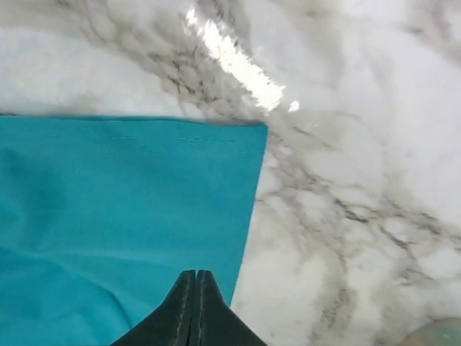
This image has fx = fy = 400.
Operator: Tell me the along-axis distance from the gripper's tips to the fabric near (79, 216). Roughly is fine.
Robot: 58 millimeters
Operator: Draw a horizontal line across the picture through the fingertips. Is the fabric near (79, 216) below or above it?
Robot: Above
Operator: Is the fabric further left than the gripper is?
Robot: Yes
